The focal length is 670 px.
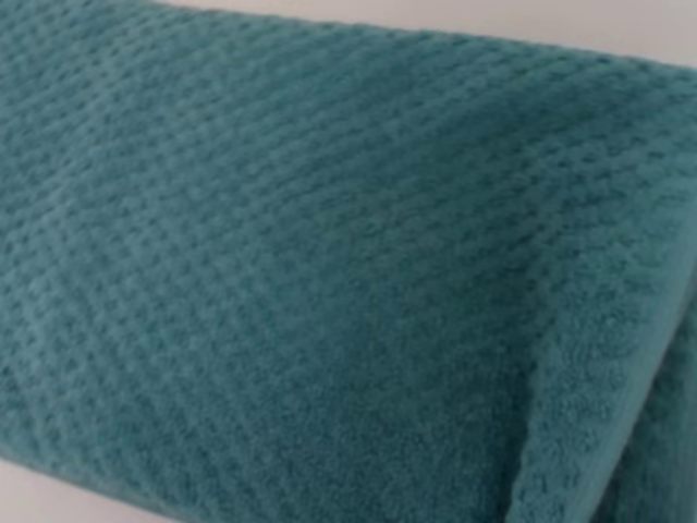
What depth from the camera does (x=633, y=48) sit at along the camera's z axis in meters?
0.199

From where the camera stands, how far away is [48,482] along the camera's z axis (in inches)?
8.10

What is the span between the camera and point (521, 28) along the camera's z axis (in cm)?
20.3

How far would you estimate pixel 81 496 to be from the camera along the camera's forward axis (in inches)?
8.03

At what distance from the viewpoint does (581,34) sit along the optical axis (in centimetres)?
20.1
